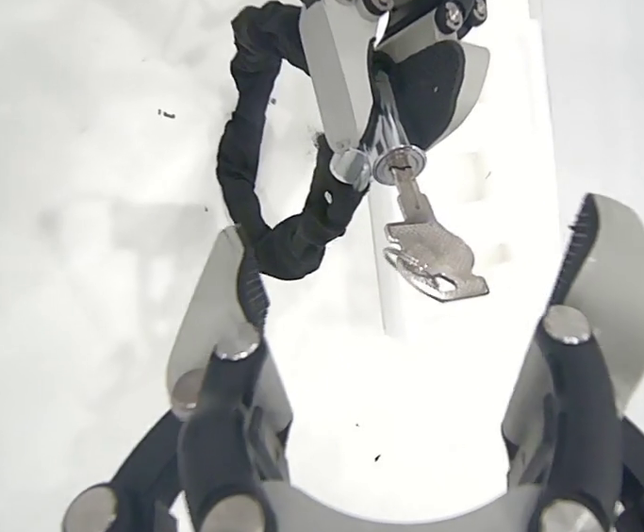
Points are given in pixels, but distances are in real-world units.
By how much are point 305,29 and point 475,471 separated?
499mm

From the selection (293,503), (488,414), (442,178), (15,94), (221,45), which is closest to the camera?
(293,503)

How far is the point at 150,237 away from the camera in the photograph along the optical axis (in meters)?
0.38

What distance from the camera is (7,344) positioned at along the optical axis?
0.36 metres

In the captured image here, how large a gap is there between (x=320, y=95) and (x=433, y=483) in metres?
0.45

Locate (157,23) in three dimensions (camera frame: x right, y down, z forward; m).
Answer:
(-0.129, -0.189, 0.363)

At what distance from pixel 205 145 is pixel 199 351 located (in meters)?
0.32

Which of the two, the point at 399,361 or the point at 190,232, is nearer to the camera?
the point at 190,232

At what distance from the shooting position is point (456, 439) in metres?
0.49

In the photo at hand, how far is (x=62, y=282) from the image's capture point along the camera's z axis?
36.6 centimetres

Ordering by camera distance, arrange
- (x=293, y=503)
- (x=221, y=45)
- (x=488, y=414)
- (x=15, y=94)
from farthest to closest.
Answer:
1. (x=488, y=414)
2. (x=221, y=45)
3. (x=15, y=94)
4. (x=293, y=503)

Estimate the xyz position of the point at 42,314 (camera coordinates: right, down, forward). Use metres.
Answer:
(-0.196, 0.033, 0.364)

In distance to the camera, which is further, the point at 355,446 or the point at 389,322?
the point at 355,446

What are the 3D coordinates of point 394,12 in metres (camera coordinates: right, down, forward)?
(0.027, -0.100, 0.167)

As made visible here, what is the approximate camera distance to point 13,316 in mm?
359

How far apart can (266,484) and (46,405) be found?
359 mm

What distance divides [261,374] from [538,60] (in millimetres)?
481

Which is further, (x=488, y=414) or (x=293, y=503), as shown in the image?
(x=488, y=414)

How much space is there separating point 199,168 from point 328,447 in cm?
27.4

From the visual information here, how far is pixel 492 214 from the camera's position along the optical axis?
441 mm

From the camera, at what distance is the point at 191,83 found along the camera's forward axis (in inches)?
14.77

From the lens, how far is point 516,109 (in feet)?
1.42

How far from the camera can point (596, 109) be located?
126.6cm
